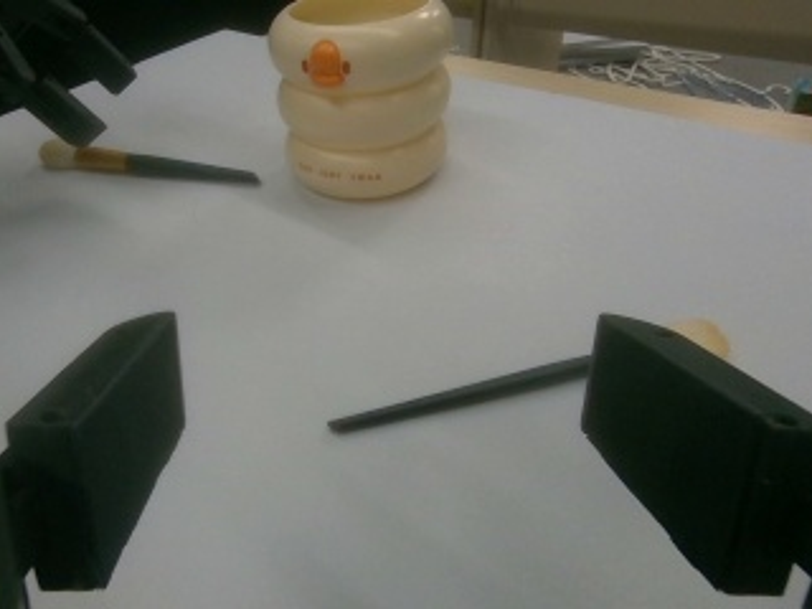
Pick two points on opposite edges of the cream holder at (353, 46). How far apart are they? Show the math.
Actual size ~ 9.6 cm
Edge pixels: (270, 46), (450, 46)
Size in pixels = 450 - 270 = 180 px
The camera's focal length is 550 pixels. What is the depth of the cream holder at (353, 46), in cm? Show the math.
Distance from the camera = focal length * actual size / size in pixels = 550 * 9.6 / 180 = 29.3 cm
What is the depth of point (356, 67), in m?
0.274
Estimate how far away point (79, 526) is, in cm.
6.6
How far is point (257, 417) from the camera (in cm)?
22.0
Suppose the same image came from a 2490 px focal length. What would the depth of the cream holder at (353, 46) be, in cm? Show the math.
Distance from the camera = focal length * actual size / size in pixels = 2490 * 9.6 / 180 = 132.8 cm
